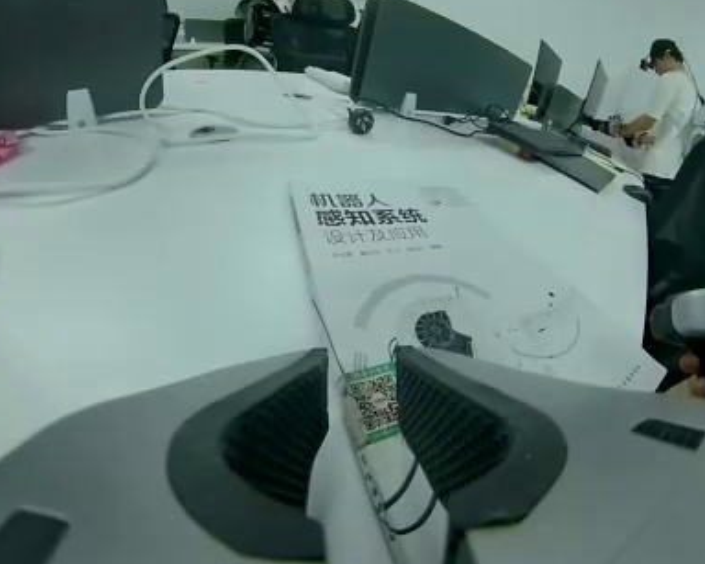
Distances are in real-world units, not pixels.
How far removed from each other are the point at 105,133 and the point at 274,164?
257mm

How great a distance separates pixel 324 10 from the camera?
2.973ft

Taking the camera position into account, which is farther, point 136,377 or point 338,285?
point 338,285

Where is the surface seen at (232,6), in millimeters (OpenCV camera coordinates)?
(-1411, -2963, 1971)

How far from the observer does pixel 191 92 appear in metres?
0.458

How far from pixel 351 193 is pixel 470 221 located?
0.118 m

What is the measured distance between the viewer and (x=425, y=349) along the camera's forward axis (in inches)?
4.38

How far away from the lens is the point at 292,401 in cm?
9.3

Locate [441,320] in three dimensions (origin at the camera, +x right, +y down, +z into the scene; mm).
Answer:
(51, 23, 158)

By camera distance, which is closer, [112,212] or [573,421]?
[573,421]

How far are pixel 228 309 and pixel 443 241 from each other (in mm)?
163

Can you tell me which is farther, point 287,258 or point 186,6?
point 186,6

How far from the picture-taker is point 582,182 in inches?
18.93

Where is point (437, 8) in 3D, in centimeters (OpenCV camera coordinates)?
(85.6, -263.3, 180.1)

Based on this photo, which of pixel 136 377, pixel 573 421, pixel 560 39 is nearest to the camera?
pixel 573 421

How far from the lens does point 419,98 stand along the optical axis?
1.871 feet

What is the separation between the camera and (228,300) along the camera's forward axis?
0.492 ft

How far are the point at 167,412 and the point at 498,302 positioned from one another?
0.598 feet

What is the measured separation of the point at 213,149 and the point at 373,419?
31.3cm

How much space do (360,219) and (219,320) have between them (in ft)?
0.433

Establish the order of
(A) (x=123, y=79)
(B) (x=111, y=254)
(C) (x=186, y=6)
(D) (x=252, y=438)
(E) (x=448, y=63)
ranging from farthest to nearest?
(C) (x=186, y=6), (E) (x=448, y=63), (A) (x=123, y=79), (B) (x=111, y=254), (D) (x=252, y=438)

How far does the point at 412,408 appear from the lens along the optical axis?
0.345 feet

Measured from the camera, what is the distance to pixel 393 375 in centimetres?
13.0
